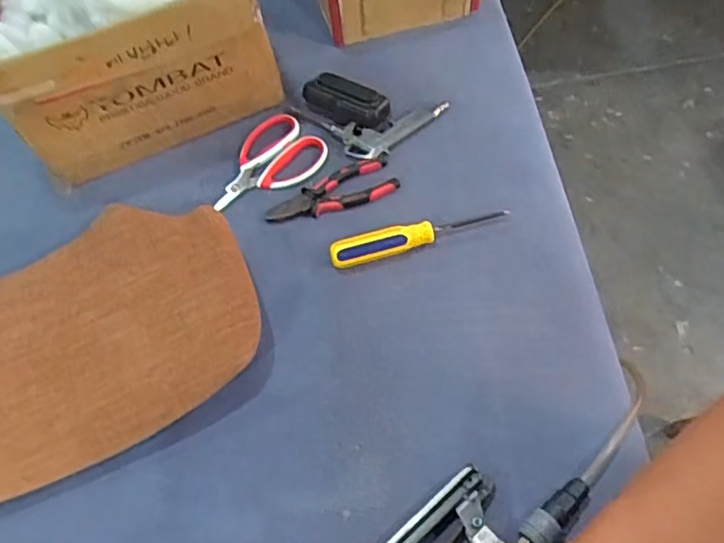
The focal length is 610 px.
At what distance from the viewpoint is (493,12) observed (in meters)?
0.834

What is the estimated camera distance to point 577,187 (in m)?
1.523

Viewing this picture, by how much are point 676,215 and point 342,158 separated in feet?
3.671

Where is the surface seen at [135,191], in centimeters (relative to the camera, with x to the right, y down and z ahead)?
(-27.5, -9.7, 73.4)

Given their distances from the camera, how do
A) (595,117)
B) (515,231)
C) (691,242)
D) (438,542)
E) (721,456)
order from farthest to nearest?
(595,117) > (691,242) > (515,231) > (438,542) > (721,456)

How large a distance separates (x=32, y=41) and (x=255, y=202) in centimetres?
28.0

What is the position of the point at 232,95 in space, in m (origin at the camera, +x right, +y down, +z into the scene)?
(-0.158, -0.215, 0.738)

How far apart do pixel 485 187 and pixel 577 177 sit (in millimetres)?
973

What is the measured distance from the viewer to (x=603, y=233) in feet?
4.790

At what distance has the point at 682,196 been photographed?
5.031ft

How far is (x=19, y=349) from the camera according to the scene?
577 millimetres

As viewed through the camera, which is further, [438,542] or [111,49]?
[111,49]

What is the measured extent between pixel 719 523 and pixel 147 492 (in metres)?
0.466

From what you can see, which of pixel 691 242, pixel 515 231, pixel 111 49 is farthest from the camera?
pixel 691 242

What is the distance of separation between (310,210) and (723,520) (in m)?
0.498

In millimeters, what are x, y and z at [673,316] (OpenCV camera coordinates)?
(714, 103, 1387)

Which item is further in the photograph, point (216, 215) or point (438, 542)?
point (216, 215)

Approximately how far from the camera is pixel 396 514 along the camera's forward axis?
544mm

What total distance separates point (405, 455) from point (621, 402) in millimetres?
215

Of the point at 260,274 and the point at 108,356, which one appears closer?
the point at 108,356

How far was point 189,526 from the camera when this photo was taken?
1.806ft

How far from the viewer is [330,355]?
61.8 centimetres

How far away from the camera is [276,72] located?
74.5 centimetres
